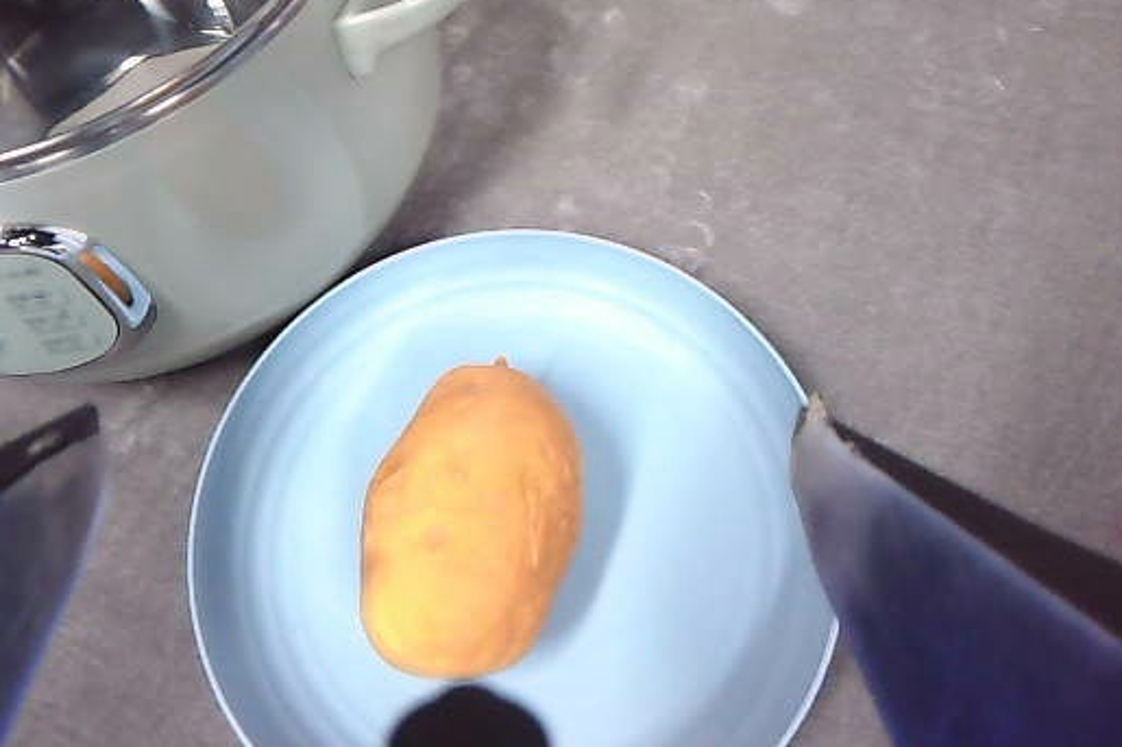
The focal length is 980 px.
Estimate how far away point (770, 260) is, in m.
0.363
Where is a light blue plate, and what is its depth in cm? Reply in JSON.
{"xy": [680, 654], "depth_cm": 5.8}
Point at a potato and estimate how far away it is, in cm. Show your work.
Position in the image: (471, 512)
Endpoints: (471, 366), (471, 676)
Size in the image = 676 - 366 = 310 px
Physical size ≈ 8.7 cm
Depth = focal length × physical size / size in the image = 980 × 8.7 / 310 = 27.5 cm
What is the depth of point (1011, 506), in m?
0.304
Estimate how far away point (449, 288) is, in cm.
36.3
